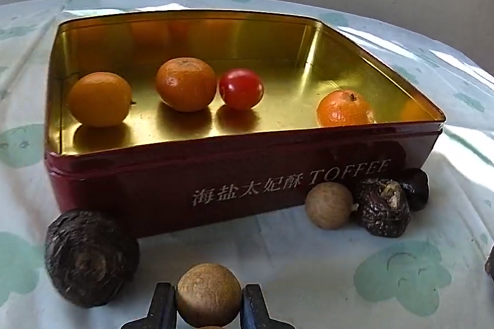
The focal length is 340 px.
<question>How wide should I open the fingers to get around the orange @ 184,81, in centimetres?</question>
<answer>Approx. 4.0 centimetres.</answer>
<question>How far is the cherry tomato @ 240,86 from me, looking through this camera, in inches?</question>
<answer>Approx. 8.7 inches.</answer>
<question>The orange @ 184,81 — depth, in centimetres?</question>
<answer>Approx. 21.0 centimetres.</answer>
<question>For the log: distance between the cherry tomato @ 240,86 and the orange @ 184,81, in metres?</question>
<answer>Approx. 0.039 metres.</answer>
